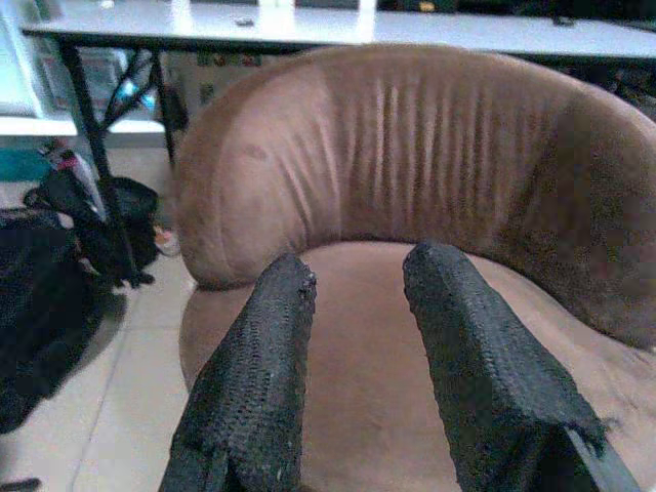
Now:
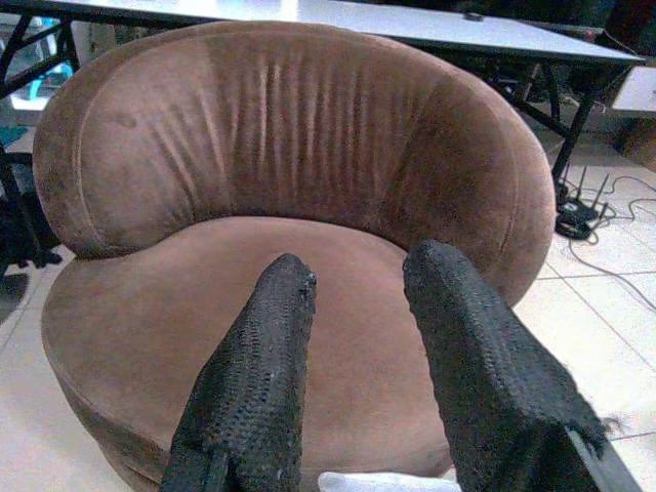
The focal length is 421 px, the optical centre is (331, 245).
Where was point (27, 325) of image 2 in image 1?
[131, 346]
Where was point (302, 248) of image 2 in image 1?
hidden
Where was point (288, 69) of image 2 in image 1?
[405, 92]
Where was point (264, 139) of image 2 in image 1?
[381, 165]
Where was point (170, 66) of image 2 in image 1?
[292, 95]
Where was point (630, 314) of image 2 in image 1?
out of view
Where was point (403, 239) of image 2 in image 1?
[525, 265]
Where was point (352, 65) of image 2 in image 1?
[471, 85]
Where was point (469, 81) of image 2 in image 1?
[607, 99]
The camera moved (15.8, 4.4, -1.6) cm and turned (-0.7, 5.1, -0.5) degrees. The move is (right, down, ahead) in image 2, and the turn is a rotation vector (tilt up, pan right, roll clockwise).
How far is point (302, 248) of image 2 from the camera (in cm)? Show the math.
Same point in image 1: hidden, so can't triangulate
Depth by eye ~ 79.1 cm
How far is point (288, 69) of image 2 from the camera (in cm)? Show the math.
Same point in image 1: (405, 92)
Lens distortion: small
With the camera's turn undone = (405, 92) rotated by (0.7, -5.1, 0.5) degrees = (368, 88)
Shift in x = 368 - 288 = 80 px
Pixels from centre = 368 - 331 = 37 px
Depth = (focal length * move right - pixels from centre * move ahead) / shift = (421 * 15.8 - 37 * (-1.6)) / 80 = (6651.8 - (-59.2)) / 80 = 6711 / 80 = 83.9 cm
